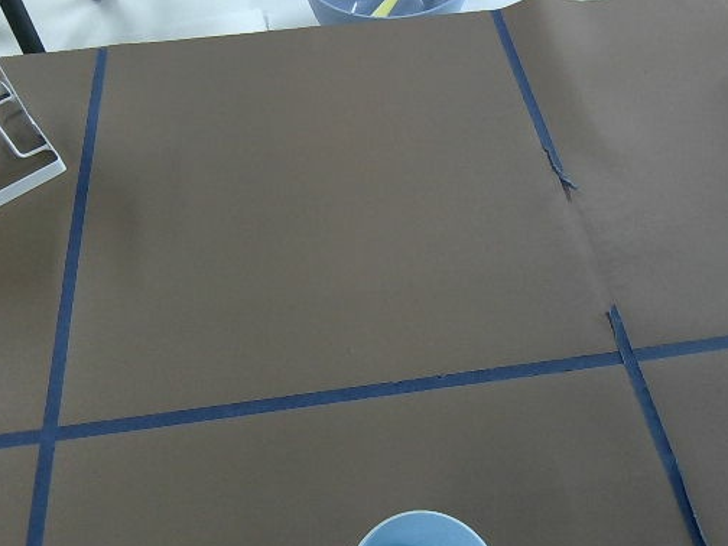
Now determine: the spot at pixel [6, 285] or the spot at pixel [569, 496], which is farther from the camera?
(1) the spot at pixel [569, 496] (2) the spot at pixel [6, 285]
(2) the spot at pixel [6, 285]
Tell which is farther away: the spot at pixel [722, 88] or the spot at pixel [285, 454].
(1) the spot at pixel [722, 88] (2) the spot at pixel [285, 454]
(1) the spot at pixel [722, 88]
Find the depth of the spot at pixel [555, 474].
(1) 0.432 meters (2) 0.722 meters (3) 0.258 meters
(1) 0.432 meters
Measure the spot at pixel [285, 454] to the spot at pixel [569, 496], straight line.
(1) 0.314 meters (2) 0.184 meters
(2) 0.184 meters
